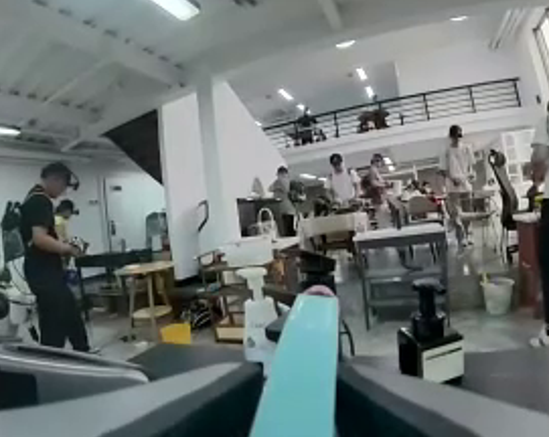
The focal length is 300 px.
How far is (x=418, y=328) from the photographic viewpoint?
1.266ft

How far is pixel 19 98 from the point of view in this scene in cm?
311.4

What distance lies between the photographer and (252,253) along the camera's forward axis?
2451mm

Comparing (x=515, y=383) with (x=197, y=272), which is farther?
(x=197, y=272)

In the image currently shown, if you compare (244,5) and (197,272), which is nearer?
(244,5)

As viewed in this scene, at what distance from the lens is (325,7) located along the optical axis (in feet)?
7.416

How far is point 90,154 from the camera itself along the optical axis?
16.357 ft

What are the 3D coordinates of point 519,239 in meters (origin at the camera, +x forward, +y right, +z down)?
(2.059, 1.980, 0.182)

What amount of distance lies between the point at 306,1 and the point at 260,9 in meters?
0.431

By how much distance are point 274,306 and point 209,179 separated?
9.541ft

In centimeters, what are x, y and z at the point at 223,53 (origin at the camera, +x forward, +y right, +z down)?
(305.6, -56.2, -178.4)

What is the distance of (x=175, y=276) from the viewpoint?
3800mm

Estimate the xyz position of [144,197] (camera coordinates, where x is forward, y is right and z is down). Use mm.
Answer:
(5843, -2575, -415)

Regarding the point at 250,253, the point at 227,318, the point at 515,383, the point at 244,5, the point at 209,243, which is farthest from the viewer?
the point at 209,243

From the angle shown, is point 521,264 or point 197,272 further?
point 197,272

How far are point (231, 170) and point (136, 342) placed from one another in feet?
6.710

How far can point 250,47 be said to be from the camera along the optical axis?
9.590ft

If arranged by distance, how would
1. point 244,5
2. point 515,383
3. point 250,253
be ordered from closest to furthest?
point 515,383, point 244,5, point 250,253

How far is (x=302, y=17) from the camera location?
2.645 meters

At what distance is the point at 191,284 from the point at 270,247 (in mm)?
1725

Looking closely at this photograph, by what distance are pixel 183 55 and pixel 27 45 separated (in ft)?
5.293

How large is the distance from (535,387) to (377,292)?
2584 mm

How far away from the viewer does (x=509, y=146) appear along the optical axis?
4576 mm
